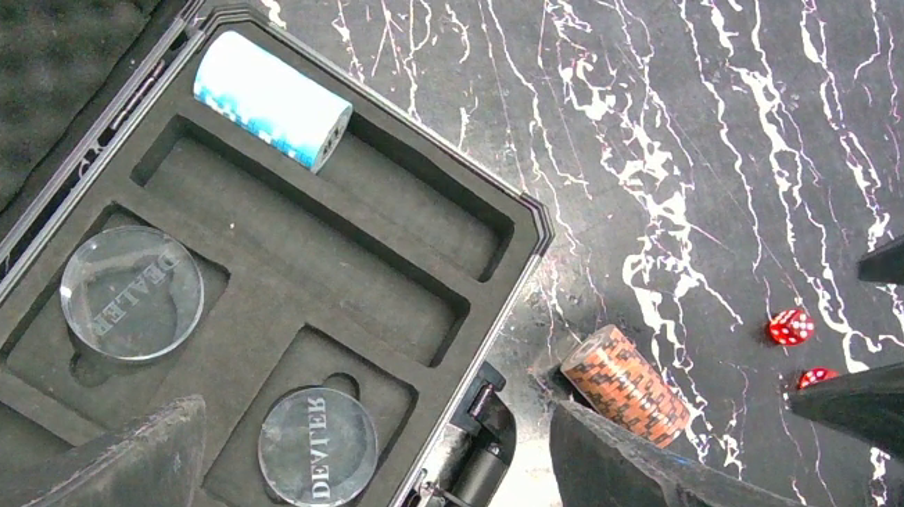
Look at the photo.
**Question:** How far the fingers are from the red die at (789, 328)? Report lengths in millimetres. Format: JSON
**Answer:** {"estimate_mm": 359}

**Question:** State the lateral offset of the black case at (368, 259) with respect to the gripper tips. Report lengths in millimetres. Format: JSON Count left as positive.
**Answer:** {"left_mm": 6}

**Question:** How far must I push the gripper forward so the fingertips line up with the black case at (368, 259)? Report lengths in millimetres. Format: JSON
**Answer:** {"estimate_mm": 152}

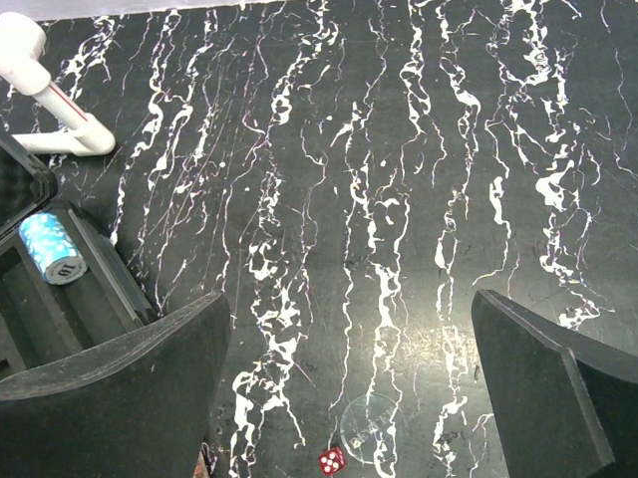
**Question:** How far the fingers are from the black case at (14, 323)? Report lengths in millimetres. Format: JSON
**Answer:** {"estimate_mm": 444}

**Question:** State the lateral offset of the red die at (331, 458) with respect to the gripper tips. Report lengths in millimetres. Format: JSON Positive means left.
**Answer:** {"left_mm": 20}

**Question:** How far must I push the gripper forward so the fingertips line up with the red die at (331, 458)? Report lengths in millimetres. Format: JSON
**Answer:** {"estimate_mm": 15}

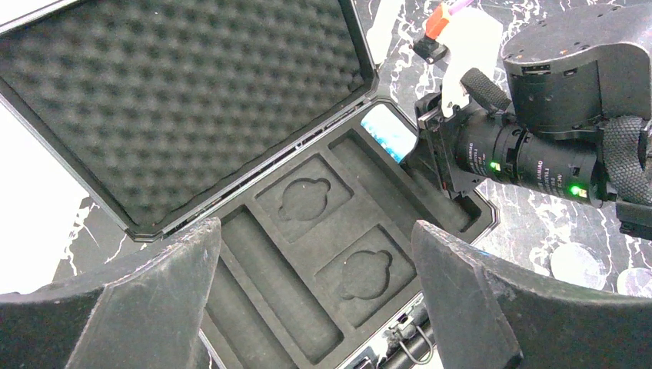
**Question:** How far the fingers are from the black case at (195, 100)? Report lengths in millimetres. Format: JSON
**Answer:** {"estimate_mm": 251}

